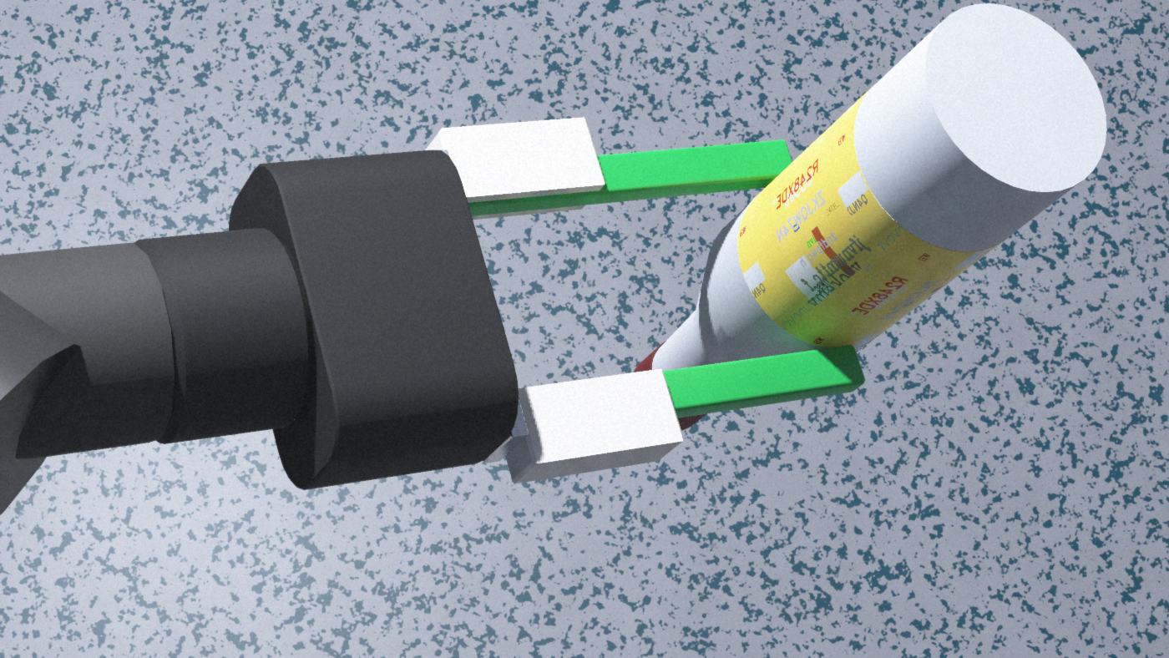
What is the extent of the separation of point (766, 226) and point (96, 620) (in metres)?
1.373

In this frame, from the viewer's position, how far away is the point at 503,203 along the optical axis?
698 millimetres

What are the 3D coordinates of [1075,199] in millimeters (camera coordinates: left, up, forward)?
(-463, 122, 2165)

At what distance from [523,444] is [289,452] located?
0.067m

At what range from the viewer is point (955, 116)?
63.4 centimetres

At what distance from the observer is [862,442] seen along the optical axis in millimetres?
2078

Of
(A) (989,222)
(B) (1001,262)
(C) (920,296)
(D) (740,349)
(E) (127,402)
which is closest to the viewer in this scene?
(E) (127,402)

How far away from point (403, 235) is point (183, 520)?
1396 mm

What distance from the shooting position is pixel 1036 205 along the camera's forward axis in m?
0.646

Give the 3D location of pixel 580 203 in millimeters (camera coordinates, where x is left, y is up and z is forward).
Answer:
(1, 39, 716)

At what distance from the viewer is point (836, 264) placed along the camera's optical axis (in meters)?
0.691

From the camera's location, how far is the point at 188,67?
2.125 meters

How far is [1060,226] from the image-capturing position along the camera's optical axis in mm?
2156

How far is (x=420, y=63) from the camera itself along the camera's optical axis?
214.6 cm

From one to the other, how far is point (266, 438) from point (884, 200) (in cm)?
142.4

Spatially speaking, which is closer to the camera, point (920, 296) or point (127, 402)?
point (127, 402)

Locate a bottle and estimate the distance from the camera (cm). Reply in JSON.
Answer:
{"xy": [899, 194], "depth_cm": 65.6}

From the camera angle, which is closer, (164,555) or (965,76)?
(965,76)
